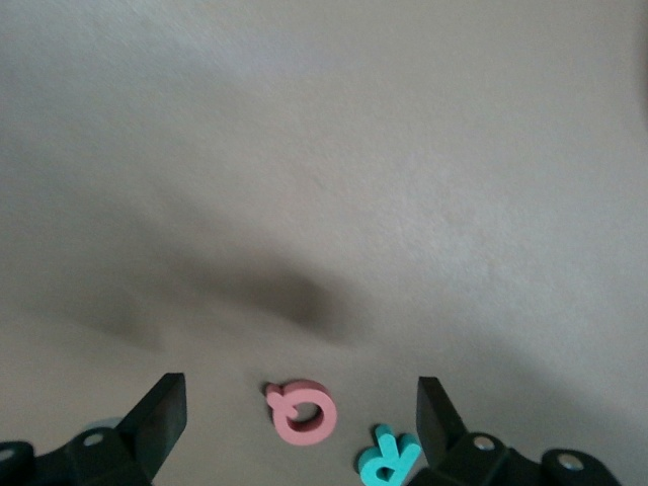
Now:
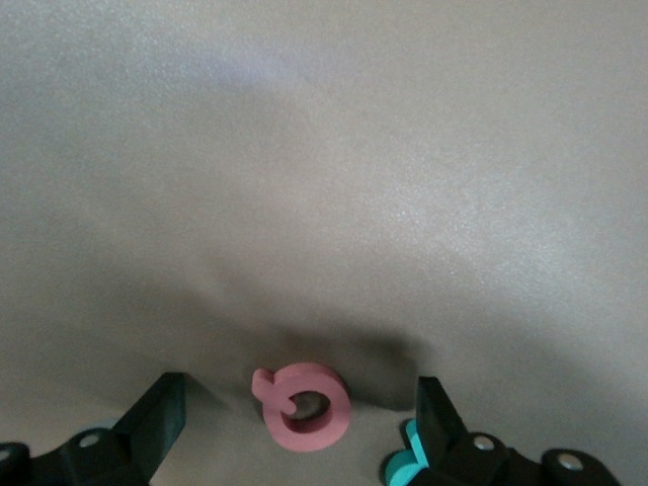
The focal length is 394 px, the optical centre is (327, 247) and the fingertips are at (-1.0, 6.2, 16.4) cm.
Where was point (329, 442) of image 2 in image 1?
[319, 439]
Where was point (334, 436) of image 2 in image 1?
[323, 435]
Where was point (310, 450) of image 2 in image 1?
[305, 444]
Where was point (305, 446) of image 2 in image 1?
[301, 441]
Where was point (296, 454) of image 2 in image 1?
[294, 447]
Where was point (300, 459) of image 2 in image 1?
[297, 451]
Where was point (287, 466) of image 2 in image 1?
[286, 455]
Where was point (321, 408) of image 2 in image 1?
[315, 414]
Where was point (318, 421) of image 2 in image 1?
[312, 423]
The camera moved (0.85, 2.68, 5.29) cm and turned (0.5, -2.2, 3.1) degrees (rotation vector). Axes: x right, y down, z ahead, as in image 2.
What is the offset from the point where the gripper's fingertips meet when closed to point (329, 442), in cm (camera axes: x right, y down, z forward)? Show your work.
Match in image 1: (319, 439)
Lens distortion: small
With the camera's turn undone = (319, 439) rotated by (-0.5, 2.2, -3.1) degrees = (345, 443)
Disparity in x = 345 - 329 = 16 px
Pixels from centre = 345 - 327 = 18 px
Depth = (focal length * move right - pixels from centre * move ahead) / disparity = (394 * 0.85 - 18 * 5.29) / 16 = (334.9 - 95.22) / 16 = 239.68 / 16 = 15.0 cm
Right of the camera = (x - centre x) * depth / focal length = (329 - 327) * 15.0 / 394 = 0.1 cm
Down from the camera = (y - centre y) * depth / focal length = (442 - 247) * 15.0 / 394 = 7.4 cm
From the fingertips = (right, down, depth) - fingertips = (0.1, 7.4, 15.0) - (-1.0, 6.2, 16.4) = (1.1, 1.2, -1.4) cm
Between the fingers? maybe
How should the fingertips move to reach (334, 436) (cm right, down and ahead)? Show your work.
Match in image 1: (323, 435)
Lens distortion: small, but the point shifts too little to triangulate reliably
Depth by eye ≈ 14.4 cm
Right of the camera = (x - centre x) * depth / focal length = (334 - 327) * 14.4 / 394 = 0.3 cm
Down from the camera = (y - centre y) * depth / focal length = (436 - 247) * 14.4 / 394 = 6.9 cm
From the fingertips = (right, down, depth) - fingertips = (0.3, 6.9, 14.4) - (-1.0, 6.2, 16.4) = (1.3, 0.7, -2.0) cm
Between the fingers? yes
